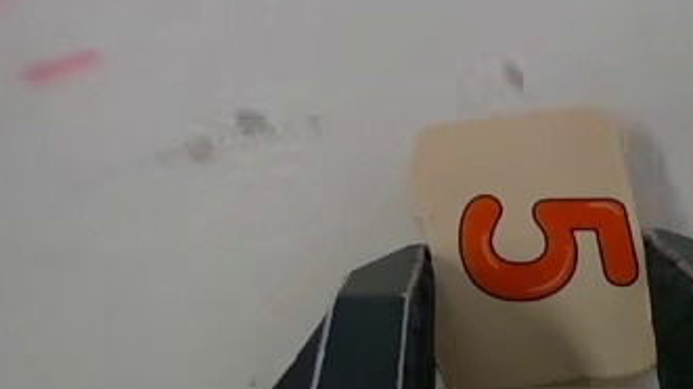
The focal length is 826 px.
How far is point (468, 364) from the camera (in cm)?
9.9
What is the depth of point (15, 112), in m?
0.122
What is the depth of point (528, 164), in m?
0.106
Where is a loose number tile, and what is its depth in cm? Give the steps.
Pixel: (534, 249)
Edges: (512, 114), (550, 383)
Span in pixels = sqrt((550 - 512)**2 + (383 - 114)**2) = 272 px
Actual span ~ 3.5 cm
Distance from the camera = focal length * actual span / span in pixels = 826 * 3.5 / 272 = 10.6 cm
